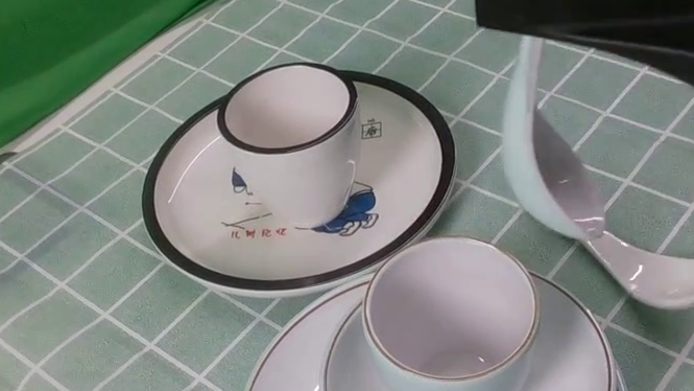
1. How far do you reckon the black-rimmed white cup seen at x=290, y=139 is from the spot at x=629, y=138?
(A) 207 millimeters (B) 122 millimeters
(A) 207 millimeters
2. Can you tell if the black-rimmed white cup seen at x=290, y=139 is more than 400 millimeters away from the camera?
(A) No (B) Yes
(B) Yes
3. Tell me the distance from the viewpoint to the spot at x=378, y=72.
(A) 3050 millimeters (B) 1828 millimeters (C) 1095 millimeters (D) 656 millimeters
(D) 656 millimeters
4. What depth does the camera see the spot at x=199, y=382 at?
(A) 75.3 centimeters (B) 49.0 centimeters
(B) 49.0 centimeters
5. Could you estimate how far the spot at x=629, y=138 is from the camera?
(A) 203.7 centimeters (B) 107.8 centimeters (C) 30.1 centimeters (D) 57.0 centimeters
(D) 57.0 centimeters
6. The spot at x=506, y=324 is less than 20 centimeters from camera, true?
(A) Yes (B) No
(B) No
